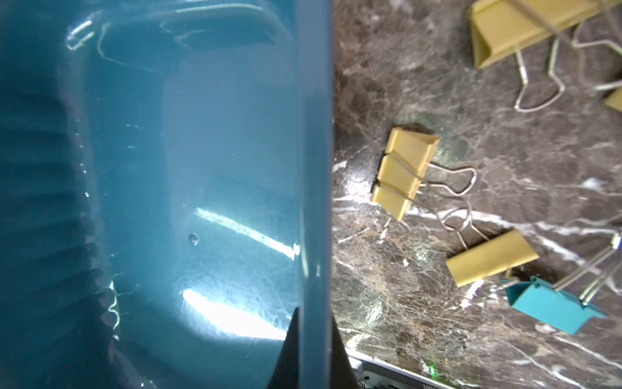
What's the range from the camera to the surface at (499, 265)? (Unit: m) Round it. Return JSON.
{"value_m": 0.15}
Pick the nearer of the surface at (511, 261) and the surface at (164, 79). Return JSON.
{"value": "surface at (164, 79)"}
Now find how far the surface at (519, 299) is from the surface at (558, 277). (Unit: m) Round it. Return JSON.
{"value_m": 0.04}
How far does the camera sit from the surface at (466, 128)? (Unit: m) Round it. Return JSON.
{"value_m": 0.13}
Could you figure out which of the surface at (381, 92) and the surface at (519, 299) is farther away? Return JSON.
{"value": "surface at (519, 299)"}
Say how far the surface at (466, 128) is from the surface at (381, 92). (Unit: m) Round it. Return JSON.
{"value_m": 0.05}
